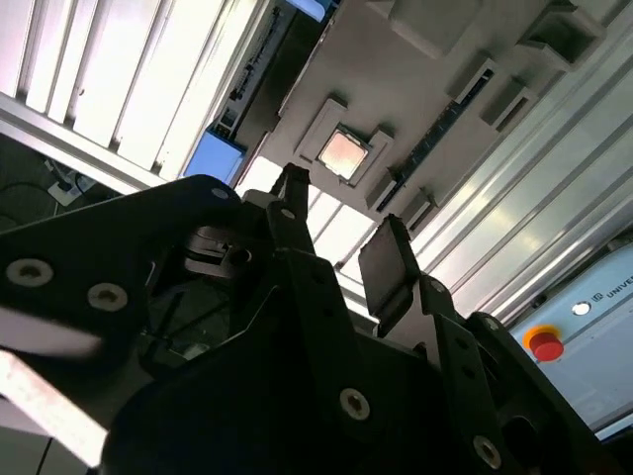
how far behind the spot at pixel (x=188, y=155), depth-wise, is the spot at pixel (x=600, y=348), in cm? The spot at pixel (x=600, y=348) sits 6.2 cm further back.
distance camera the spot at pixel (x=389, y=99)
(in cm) It's about 31.0 cm away.
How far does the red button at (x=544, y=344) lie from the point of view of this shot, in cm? About 38.8 cm from the camera.
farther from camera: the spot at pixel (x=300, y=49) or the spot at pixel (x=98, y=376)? The spot at pixel (x=300, y=49) is the more distant one.
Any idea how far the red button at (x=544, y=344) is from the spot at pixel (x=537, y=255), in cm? It comes to 8.9 cm.
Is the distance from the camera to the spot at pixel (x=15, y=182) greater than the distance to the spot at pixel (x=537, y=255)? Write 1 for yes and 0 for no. 1
